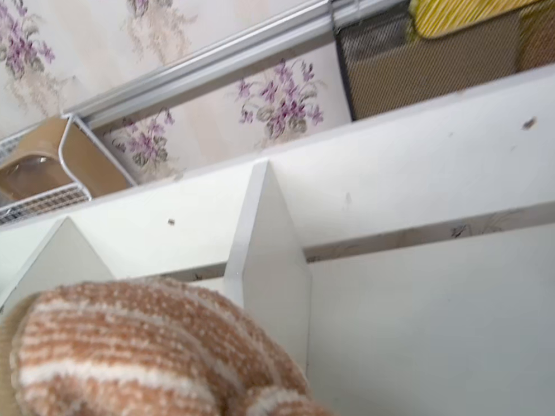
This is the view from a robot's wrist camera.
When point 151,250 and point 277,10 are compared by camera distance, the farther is point 277,10.
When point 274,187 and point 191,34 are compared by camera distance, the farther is point 191,34.
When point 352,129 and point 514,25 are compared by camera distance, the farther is point 514,25.
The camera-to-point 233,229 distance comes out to twelve inches.
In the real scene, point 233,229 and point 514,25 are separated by twelve inches, point to point.
